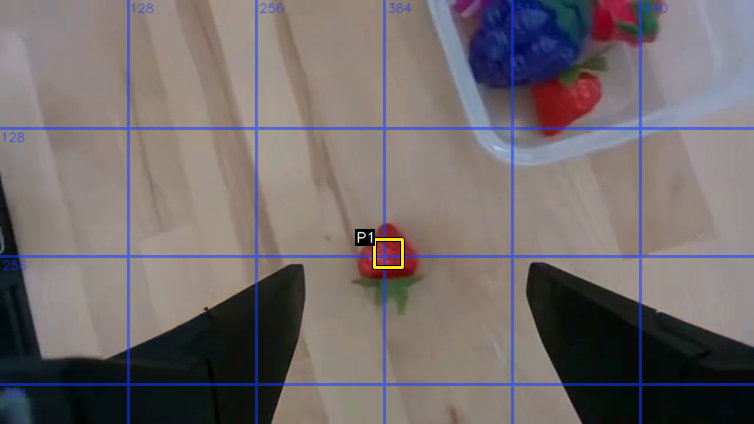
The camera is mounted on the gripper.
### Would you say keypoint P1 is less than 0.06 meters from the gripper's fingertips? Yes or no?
No

